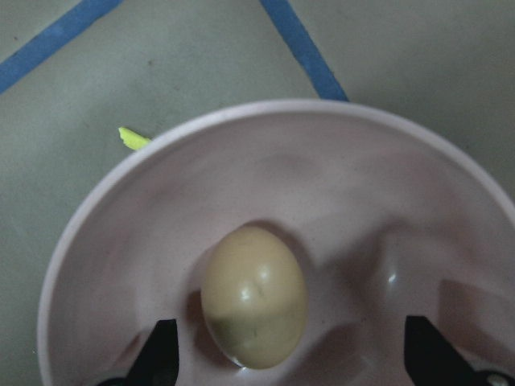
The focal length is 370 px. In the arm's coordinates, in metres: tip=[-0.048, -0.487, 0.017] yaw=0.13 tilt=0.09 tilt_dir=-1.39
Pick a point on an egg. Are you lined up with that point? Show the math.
Egg: pixel (253, 297)
Where the gripper would land: (288, 327)
Error right in the image ≈ -0.014 m
Error up in the image ≈ 0.022 m
Image right, in the arm's axes = (cos(yaw), sin(yaw)) = (cos(0.13), sin(0.13)) = (0.992, 0.130)
Image up, in the arm's axes = (-sin(yaw), cos(yaw)) = (-0.130, 0.992)
Move = error right * image right + error up * image up = -0.014 * (0.992, 0.130) + 0.022 * (-0.130, 0.992) = (-0.017, 0.020) m
New position = tip + move = (-0.048, -0.487) + (-0.017, 0.020) = (-0.065, -0.467) m
Length of the move = sqrt((-0.017)^2 + 0.020^2) = 0.026 m
Lined up (within 0.02 m)? 0.026 >= 0.02, so no
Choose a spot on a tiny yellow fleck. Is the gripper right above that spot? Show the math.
Tiny yellow fleck: pixel (133, 139)
Where the gripper would land: (288, 327)
Error right in the image ≈ -0.067 m
Error up in the image ≈ 0.079 m
Image right, in the arm's axes = (cos(yaw), sin(yaw)) = (cos(0.13), sin(0.13)) = (0.992, 0.130)
Image up, in the arm's axes = (-sin(yaw), cos(yaw)) = (-0.130, 0.992)
Move = error right * image right + error up * image up = -0.067 * (0.992, 0.130) + 0.079 * (-0.130, 0.992) = (-0.077, 0.070) m
New position = tip + move = (-0.048, -0.487) + (-0.077, 0.070) = (-0.125, -0.417) m
Length of the move = sqrt((-0.077)^2 + 0.070^2) = 0.104 m
Lined up (within 0.02 m)? 0.104 >= 0.02, so no
